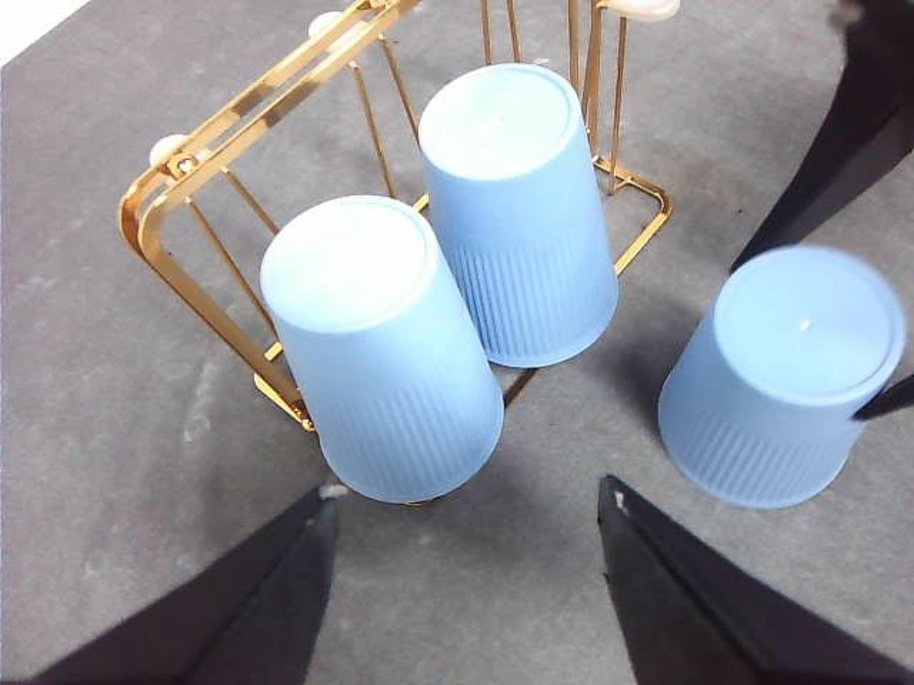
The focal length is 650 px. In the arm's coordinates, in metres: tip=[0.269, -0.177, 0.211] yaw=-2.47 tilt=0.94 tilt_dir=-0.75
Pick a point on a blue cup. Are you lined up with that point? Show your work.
Blue cup: at (402, 391)
Spot straight below the gripper: (561, 645)
Offset right in the image: about -0.036 m
Offset up in the image: about 0.061 m
Image right, in the arm's axes = (cos(yaw), sin(yaw)) = (cos(-2.47), sin(-2.47)) = (-0.783, -0.622)
Image up, in the arm's axes = (-sin(yaw), cos(yaw)) = (0.622, -0.783)
Move = offset right * image right + offset up * image up = -0.036 * (-0.783, -0.622) + 0.061 * (0.622, -0.783) = (0.066, -0.025) m
Target = tip + move = (0.269, -0.177) + (0.066, -0.025) = (0.335, -0.202) m
Length of the move = sqrt(0.066^2 + (-0.025)^2) = 0.071 m
Lined up (within 0.02 m)? 0.071 >= 0.02, so no
